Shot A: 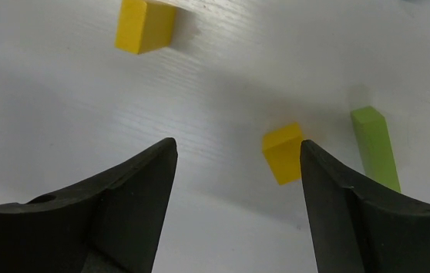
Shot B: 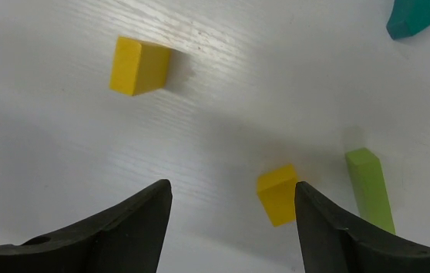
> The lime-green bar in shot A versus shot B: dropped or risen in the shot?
risen
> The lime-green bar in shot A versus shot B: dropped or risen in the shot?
risen
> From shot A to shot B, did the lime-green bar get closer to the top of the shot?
no
